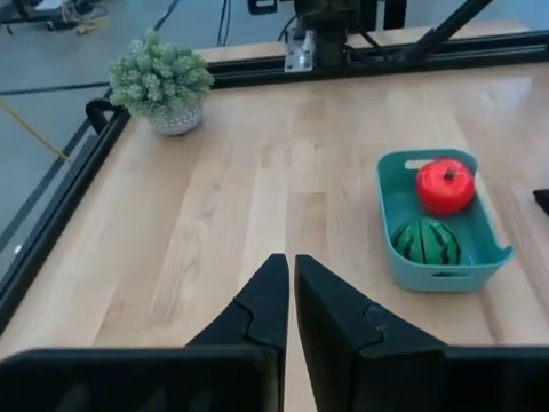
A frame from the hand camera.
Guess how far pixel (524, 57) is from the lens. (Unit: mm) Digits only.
620

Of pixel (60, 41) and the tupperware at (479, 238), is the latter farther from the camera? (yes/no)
no

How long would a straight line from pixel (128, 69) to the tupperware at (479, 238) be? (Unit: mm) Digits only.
494

